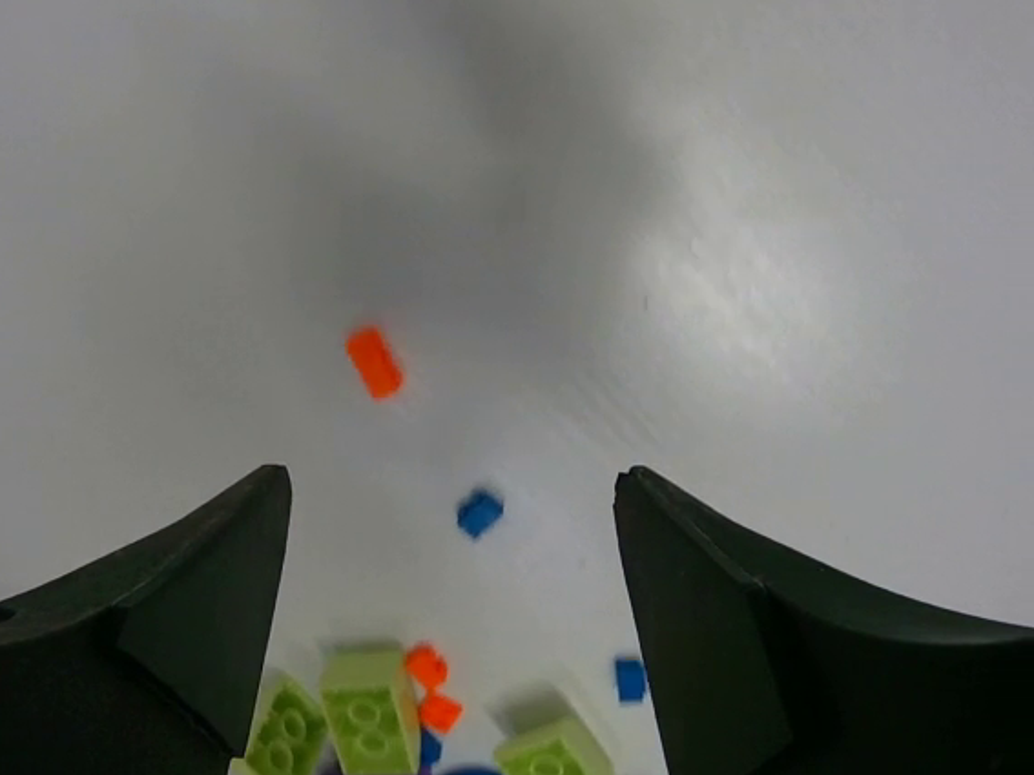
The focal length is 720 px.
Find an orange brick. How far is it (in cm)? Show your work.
Pixel: (423, 661)
Edges: (410, 650), (443, 682)
Size in the image = sqrt((443 - 410)^2 + (682 - 650)^2) = 46 px
Actual size ≈ 1.9 cm
Depth = focal length * actual size / size in the image = 720 * 1.9 / 46 = 29.7 cm
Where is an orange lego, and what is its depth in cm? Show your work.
Pixel: (367, 345)
Edges: (357, 330), (392, 392)
Size in the image = sqrt((392 - 357)^2 + (392 - 330)^2) = 71 px
Actual size ≈ 2.5 cm
Depth = focal length * actual size / size in the image = 720 * 2.5 / 71 = 25.4 cm
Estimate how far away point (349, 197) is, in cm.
23.8
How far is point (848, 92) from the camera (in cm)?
20.9
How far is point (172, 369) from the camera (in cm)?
26.7
